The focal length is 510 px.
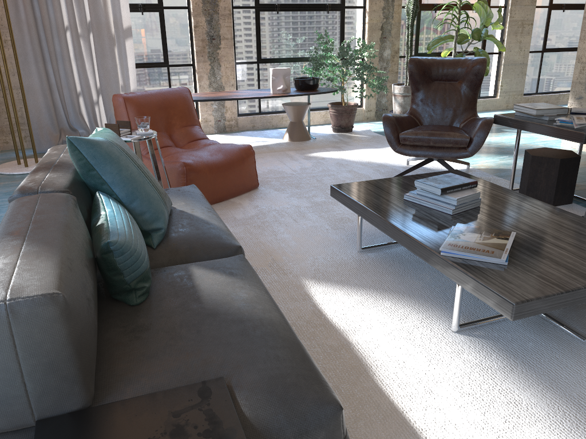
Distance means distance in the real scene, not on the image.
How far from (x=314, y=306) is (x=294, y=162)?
262cm

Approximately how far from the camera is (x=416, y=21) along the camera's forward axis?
680 cm

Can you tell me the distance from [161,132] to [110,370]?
9.31 ft

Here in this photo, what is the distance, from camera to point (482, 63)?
13.7 ft

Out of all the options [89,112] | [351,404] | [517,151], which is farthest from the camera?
[89,112]

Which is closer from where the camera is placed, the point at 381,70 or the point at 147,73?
the point at 147,73

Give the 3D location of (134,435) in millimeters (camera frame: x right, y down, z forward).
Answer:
(-334, 456, 1069)

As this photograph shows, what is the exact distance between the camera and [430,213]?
2521 mm

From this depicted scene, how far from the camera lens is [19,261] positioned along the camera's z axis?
1187 millimetres

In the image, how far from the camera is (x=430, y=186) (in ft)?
8.44

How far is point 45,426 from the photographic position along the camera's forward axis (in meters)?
1.10

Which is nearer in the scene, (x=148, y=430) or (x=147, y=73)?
(x=148, y=430)

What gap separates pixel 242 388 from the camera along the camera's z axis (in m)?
1.22

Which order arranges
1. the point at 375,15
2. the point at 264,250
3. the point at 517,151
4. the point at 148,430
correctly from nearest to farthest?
the point at 148,430, the point at 264,250, the point at 517,151, the point at 375,15

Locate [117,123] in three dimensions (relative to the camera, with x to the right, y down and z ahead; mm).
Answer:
(-1052, -579, 3045)

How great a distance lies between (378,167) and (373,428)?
3216 millimetres

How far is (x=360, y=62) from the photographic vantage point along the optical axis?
5.63 metres

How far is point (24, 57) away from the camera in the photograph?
5.17 metres

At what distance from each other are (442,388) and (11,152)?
5.26 meters

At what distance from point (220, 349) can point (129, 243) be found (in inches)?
18.7

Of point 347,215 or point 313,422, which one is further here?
point 347,215

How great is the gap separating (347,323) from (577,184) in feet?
9.33

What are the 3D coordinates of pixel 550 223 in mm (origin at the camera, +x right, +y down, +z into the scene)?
(1202, 20, 2366)
